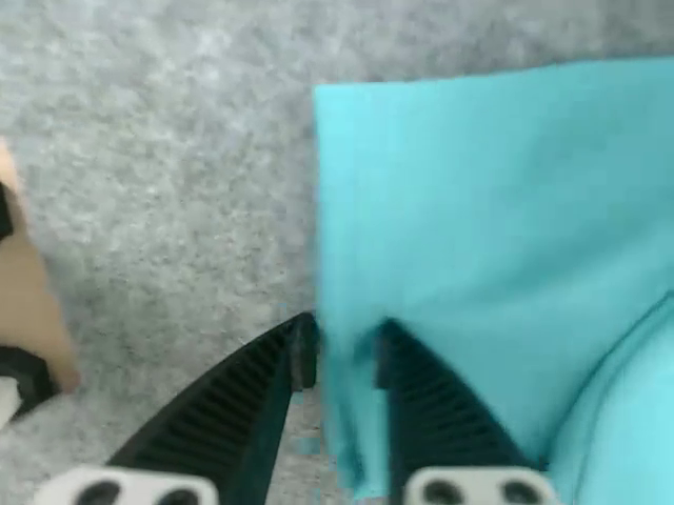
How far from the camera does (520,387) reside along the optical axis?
147mm

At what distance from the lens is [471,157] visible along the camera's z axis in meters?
0.122

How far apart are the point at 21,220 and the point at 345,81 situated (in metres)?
0.090

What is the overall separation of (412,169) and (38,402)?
13.3cm

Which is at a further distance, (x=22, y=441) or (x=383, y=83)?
(x=22, y=441)

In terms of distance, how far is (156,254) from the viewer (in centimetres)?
12.9

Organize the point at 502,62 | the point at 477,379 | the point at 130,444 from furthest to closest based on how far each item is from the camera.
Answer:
the point at 477,379 → the point at 502,62 → the point at 130,444

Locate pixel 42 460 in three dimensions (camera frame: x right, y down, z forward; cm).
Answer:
(-9.8, 7.1, 16.1)

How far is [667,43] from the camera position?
4.20 inches

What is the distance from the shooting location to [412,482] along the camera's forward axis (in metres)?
0.073

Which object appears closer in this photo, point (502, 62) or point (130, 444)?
point (130, 444)

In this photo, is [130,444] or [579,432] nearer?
[130,444]

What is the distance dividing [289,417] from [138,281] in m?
0.062

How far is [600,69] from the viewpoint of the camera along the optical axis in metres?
0.109

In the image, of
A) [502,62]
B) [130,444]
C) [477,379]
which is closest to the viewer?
[130,444]

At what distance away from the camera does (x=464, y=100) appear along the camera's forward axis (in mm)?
114

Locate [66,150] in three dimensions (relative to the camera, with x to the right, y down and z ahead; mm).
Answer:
(-64, -24, 116)

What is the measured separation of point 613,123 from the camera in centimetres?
11.7

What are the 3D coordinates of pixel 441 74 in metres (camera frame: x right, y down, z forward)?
(0.025, -0.041, 0.111)

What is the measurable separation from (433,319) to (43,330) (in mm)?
114

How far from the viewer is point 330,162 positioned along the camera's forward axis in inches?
4.76

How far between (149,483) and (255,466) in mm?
23

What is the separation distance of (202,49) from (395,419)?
0.292 feet
